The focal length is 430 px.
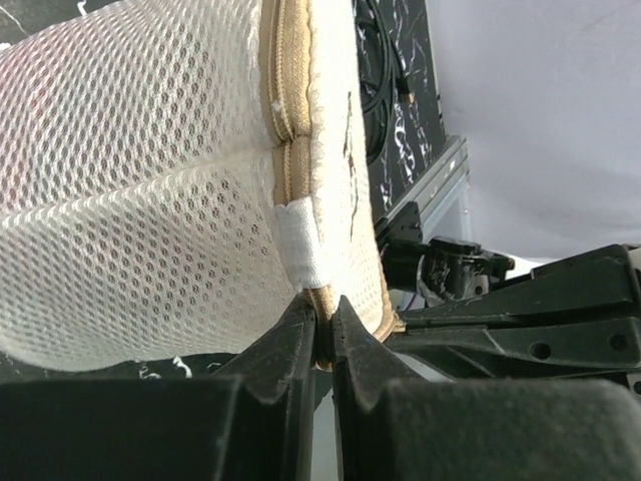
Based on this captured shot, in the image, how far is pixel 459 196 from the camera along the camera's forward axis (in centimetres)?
72.2

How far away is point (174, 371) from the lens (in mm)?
328

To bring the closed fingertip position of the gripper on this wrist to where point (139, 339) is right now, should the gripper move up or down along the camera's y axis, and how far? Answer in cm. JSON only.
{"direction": "down", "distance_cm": 2.1}

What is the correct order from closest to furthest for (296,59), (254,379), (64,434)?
(64,434), (254,379), (296,59)

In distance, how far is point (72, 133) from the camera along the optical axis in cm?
15.3

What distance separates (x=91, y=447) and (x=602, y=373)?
0.235m

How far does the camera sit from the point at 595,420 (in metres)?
0.031

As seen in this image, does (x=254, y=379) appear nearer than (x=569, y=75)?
Yes

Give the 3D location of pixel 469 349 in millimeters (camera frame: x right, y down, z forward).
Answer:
(74, 54, 214)

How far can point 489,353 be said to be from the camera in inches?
8.48

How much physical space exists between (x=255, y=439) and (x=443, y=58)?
2.208 feet

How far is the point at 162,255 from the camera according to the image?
15.2 cm

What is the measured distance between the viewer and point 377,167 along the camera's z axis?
0.513m

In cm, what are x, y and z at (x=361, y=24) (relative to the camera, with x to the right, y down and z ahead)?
(4.2, -22.2, 44.4)

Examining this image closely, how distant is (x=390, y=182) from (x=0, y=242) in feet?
1.438

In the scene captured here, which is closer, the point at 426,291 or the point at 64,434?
the point at 64,434

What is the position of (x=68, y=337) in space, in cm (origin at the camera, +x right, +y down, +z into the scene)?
(-10.8, 4.2, 18.7)

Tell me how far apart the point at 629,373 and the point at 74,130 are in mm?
256

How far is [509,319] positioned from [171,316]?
0.160 metres

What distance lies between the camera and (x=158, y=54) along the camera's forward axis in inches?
5.65

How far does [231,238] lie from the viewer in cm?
14.3

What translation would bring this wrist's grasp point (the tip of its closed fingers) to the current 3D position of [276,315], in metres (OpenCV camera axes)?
(-0.016, 0.007, 0.004)

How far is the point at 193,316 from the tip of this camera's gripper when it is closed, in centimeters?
5.2

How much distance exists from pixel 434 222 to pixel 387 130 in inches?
8.26

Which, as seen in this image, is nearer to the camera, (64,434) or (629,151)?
(64,434)

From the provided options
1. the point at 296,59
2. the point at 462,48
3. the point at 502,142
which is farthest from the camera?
the point at 502,142

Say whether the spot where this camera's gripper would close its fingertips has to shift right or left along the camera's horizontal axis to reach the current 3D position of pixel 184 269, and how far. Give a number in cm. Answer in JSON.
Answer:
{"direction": "left", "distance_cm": 4.9}
